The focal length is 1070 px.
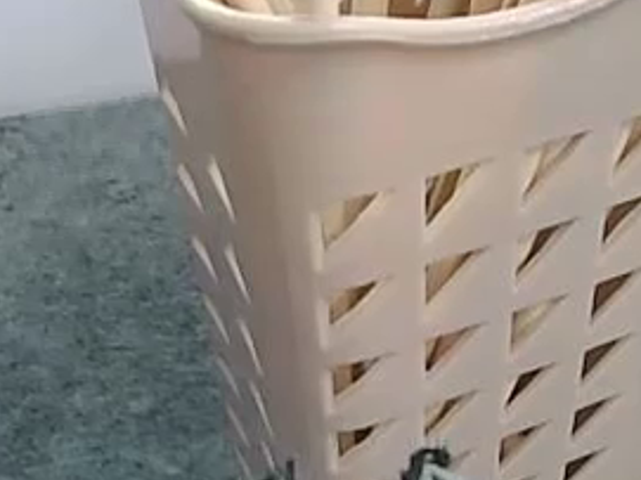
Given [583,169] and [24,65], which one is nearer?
[583,169]

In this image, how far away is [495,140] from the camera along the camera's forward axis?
148 millimetres

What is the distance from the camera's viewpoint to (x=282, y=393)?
0.177 metres

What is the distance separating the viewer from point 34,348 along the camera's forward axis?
0.322 m

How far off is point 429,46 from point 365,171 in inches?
0.74

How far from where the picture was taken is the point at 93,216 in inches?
14.74

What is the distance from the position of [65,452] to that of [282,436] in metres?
0.120

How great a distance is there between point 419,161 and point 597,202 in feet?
0.112

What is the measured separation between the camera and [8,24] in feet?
1.356

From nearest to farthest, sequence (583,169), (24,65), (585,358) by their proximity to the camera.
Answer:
(583,169) < (585,358) < (24,65)

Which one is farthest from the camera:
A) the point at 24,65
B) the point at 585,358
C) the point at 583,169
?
the point at 24,65

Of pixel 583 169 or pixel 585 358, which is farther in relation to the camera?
pixel 585 358

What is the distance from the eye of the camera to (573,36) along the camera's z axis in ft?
0.468

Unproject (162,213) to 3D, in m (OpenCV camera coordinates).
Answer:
(-0.055, -0.009, 0.373)

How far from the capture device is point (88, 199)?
38.2 centimetres

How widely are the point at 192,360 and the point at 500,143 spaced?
18.2 centimetres

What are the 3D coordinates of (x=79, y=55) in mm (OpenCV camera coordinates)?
(-94, -72, 426)

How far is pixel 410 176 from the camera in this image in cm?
14.6

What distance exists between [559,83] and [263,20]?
4.2 centimetres

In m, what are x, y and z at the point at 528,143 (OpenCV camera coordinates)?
(0.029, -0.014, 0.151)

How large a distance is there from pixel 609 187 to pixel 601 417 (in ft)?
0.186

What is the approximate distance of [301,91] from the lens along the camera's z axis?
0.135 metres
